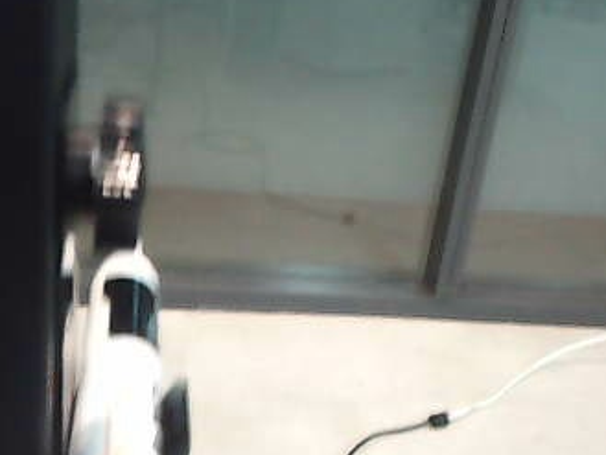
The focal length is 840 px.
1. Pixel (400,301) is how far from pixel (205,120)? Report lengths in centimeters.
About 59.7 centimeters.
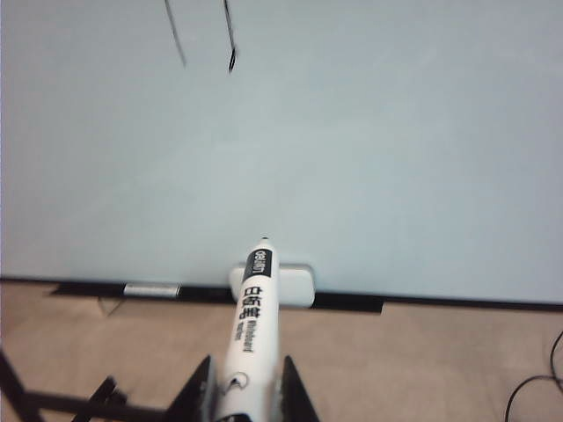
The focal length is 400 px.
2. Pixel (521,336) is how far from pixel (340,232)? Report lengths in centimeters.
About 111.3 centimeters.
